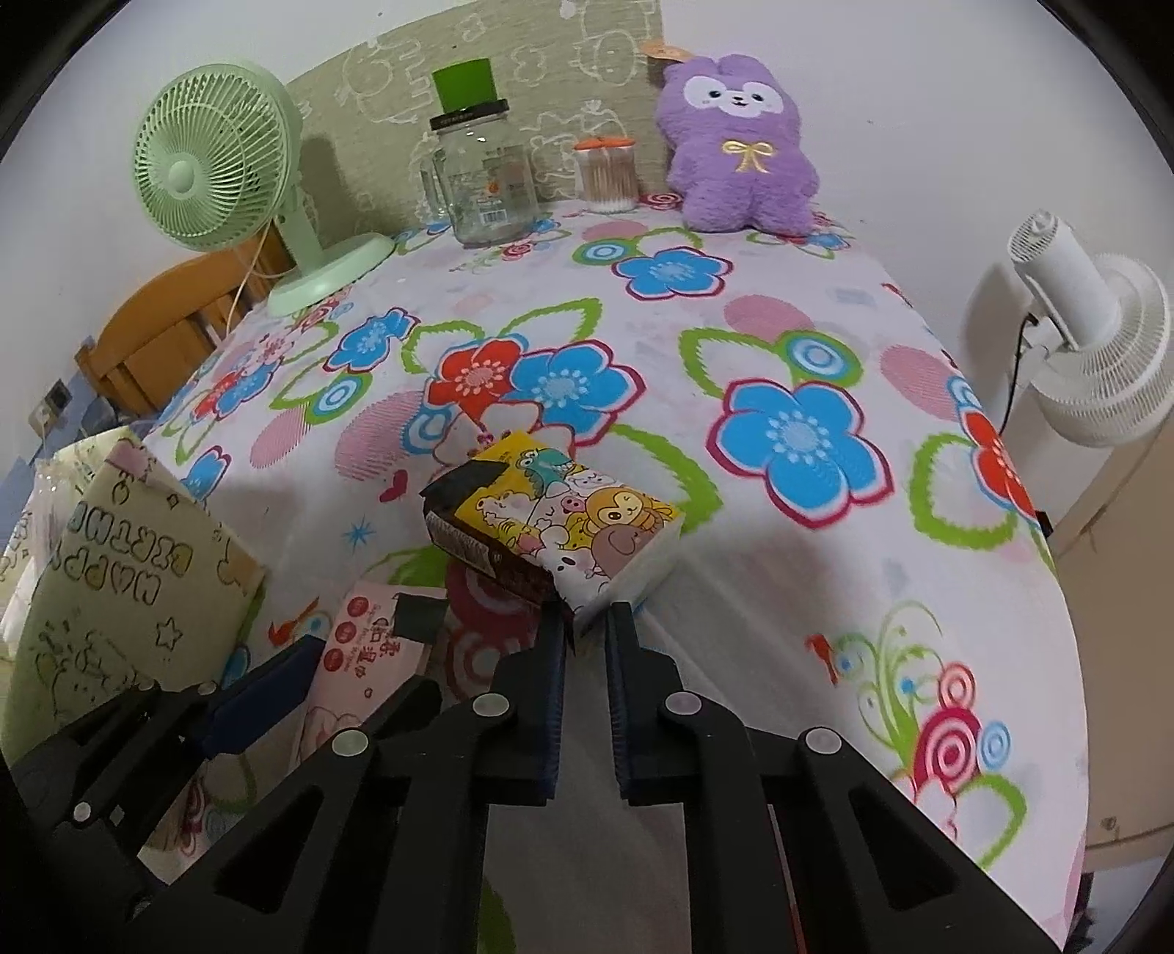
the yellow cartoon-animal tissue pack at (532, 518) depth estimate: 0.126 m.
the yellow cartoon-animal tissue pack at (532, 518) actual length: 0.073 m.
